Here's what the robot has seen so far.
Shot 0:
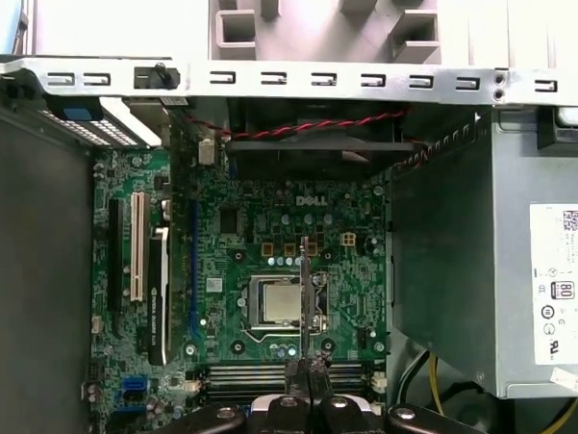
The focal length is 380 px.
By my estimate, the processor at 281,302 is 12.3 in from the camera.
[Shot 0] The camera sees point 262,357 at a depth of 12.3 in.
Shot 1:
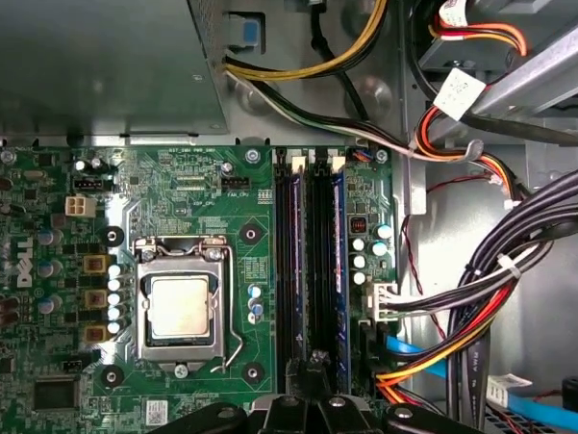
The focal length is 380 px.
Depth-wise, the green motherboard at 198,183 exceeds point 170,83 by 2.3 in.
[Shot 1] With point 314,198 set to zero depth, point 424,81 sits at -1.9 in.
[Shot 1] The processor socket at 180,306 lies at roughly 7.8 in from the camera.
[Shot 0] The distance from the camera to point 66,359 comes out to 10.6 in.
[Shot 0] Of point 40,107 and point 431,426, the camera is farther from point 40,107.
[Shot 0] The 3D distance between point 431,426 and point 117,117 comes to 9.1 in.
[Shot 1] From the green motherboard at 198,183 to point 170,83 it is 2.7 in.
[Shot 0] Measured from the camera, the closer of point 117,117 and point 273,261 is point 117,117.
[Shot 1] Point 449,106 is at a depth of 6.2 in.
